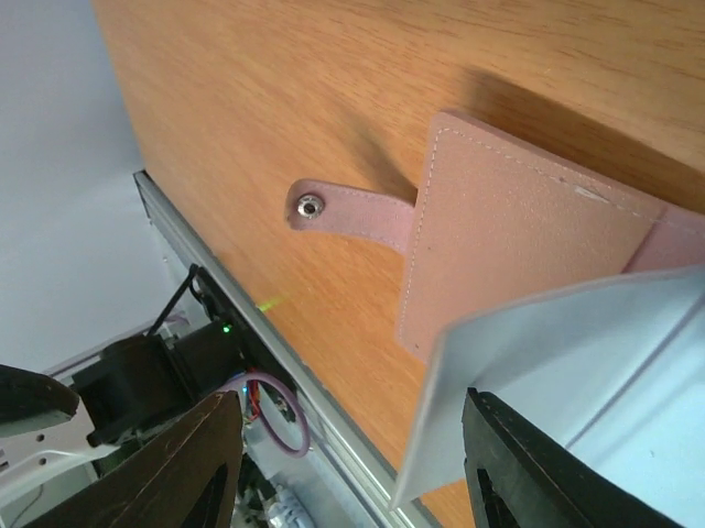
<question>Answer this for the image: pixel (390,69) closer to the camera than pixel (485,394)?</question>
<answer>nope</answer>
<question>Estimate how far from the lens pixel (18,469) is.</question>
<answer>33.8 centimetres</answer>
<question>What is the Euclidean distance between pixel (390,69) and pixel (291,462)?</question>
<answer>53.0 centimetres</answer>
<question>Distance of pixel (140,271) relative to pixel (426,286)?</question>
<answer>66.6 centimetres</answer>
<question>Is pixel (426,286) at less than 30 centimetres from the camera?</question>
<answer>yep</answer>
